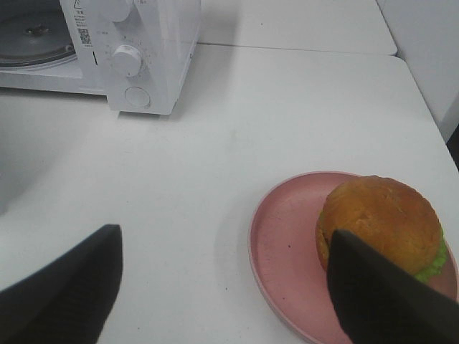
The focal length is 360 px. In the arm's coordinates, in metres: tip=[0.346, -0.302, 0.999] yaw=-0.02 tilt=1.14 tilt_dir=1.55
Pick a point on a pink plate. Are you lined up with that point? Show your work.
Pink plate: pixel (283, 247)
Spot straight below the gripper: below the image
Offset right in the image ≈ 0.068 m
Offset up in the image ≈ 0.142 m
Image right, in the arm's axes = (cos(yaw), sin(yaw)) = (cos(-0.02), sin(-0.02)) = (1.000, -0.020)
Image up, in the arm's axes = (-sin(yaw), cos(yaw)) = (0.020, 1.000)
Move = offset right × image right + offset up × image up = 0.068 × (1.000, -0.020) + 0.142 × (0.020, 1.000) = (0.071, 0.141) m
Target = tip + move = (0.346, -0.302) + (0.071, 0.141) = (0.417, -0.161) m
Distance to move = √(0.071² + 0.141²) = 0.158 m
Lined up (within 0.02 m)? 0.158 ≥ 0.02, so no
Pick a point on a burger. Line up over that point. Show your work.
Burger: pixel (379, 224)
Spot straight below the gripper: below the image
Offset right in the image ≈ 0.130 m
Offset up in the image ≈ 0.108 m
Image right, in the arm's axes = (cos(yaw), sin(yaw)) = (cos(-0.02), sin(-0.02)) = (1.000, -0.020)
Image up, in the arm's axes = (-sin(yaw), cos(yaw)) = (0.020, 1.000)
Move = offset right × image right + offset up × image up = 0.130 × (1.000, -0.020) + 0.108 × (0.020, 1.000) = (0.132, 0.105) m
Target = tip + move = (0.346, -0.302) + (0.132, 0.105) = (0.478, -0.197) m
Distance to move = √(0.132² + 0.105²) = 0.169 m
Lined up before moving (within 0.02 m)? 0.169 ≥ 0.02, so no
